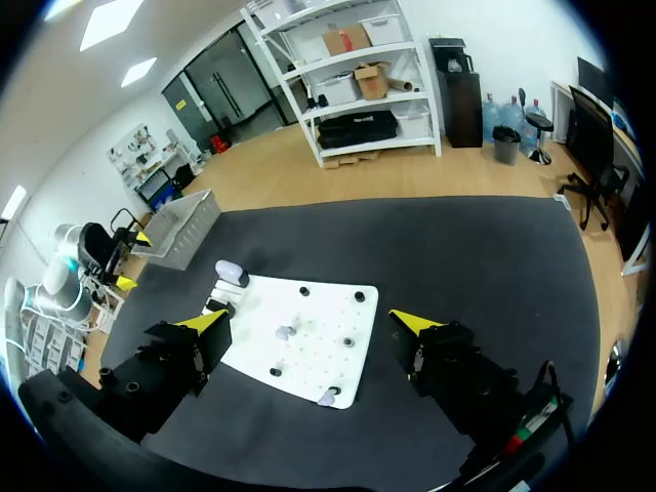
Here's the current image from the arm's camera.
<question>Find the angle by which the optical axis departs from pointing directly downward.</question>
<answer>44 deg</answer>
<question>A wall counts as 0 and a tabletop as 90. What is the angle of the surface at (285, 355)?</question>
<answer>90 deg</answer>
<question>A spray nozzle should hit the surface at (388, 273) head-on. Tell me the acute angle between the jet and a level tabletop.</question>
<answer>90 deg</answer>
